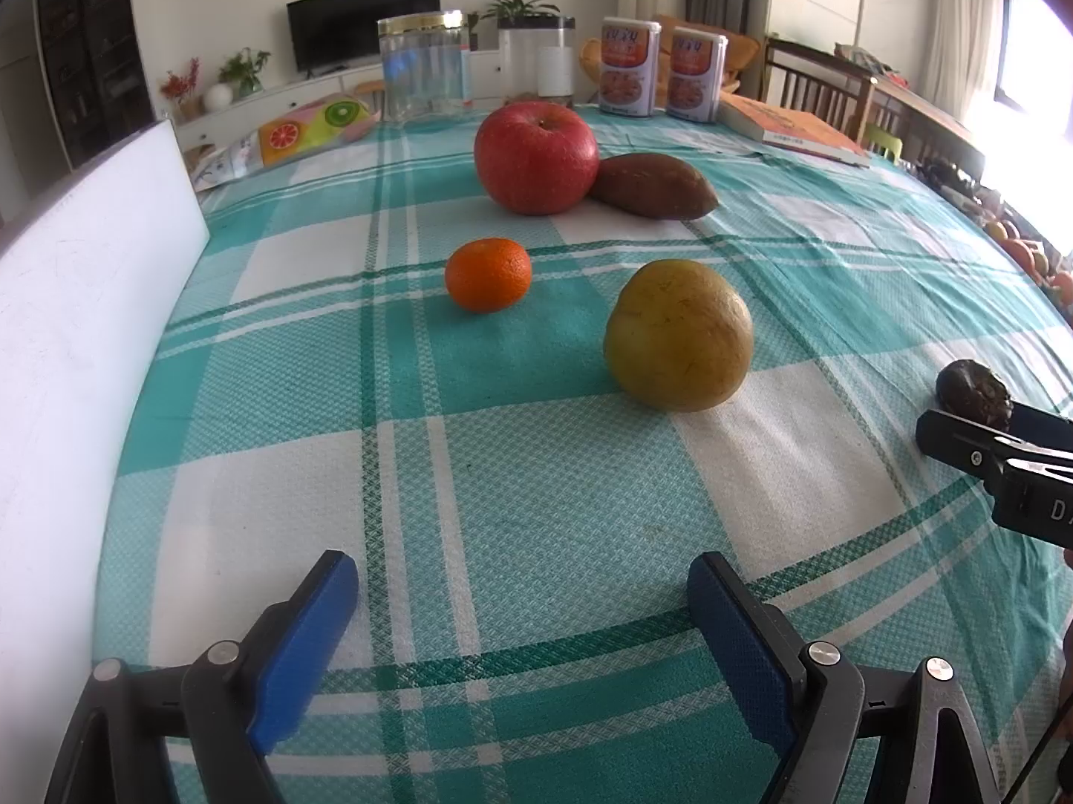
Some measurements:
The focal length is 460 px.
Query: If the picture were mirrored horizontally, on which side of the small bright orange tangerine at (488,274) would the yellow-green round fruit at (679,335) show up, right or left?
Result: Left
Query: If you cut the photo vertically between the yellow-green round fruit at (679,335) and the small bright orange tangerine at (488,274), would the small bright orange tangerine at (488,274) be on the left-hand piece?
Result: Yes
